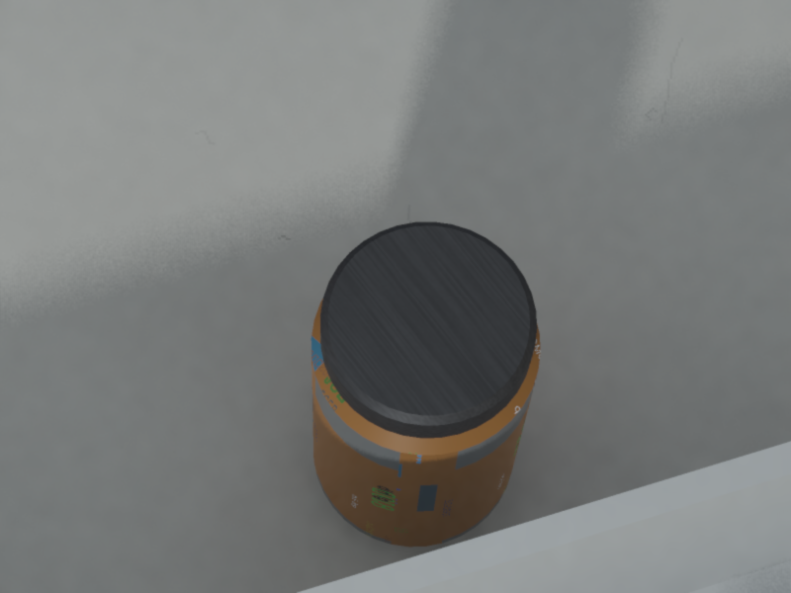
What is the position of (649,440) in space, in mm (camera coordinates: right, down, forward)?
(78, 44, 715)

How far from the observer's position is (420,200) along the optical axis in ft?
2.43

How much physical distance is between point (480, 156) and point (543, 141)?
0.02 meters

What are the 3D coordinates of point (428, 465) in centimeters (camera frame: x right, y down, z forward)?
(0.9, 4.5, 61.5)

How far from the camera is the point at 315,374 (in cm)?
61.3

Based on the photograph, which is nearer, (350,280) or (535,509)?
(350,280)

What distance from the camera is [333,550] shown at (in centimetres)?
70.0

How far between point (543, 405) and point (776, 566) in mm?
86

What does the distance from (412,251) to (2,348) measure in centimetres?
17.3

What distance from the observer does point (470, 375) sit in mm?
593

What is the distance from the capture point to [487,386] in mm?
592

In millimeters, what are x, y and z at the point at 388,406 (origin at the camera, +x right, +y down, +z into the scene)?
(-2, 28, 589)

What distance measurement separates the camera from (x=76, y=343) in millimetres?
721

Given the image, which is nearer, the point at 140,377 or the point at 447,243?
the point at 447,243

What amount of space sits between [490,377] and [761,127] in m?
0.20

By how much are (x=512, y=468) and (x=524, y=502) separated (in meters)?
0.01

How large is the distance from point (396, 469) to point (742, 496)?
9.3 centimetres

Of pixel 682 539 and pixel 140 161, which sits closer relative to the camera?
pixel 682 539

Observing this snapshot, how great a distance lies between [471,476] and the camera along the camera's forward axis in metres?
0.64

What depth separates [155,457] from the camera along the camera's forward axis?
27.90 inches

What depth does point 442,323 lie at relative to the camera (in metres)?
0.60
